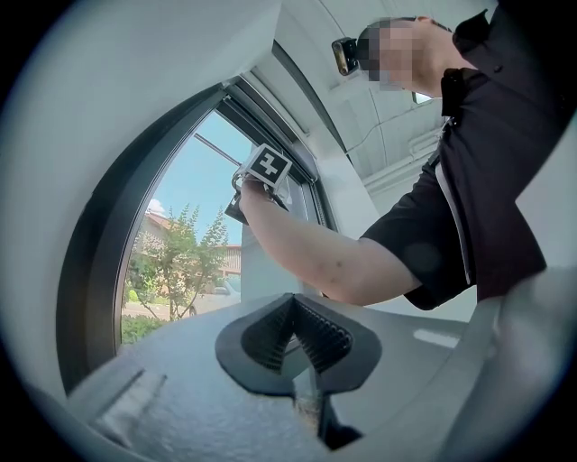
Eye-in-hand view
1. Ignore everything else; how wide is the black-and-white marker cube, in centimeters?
7.3 cm
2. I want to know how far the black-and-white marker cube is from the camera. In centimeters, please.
22.7 cm
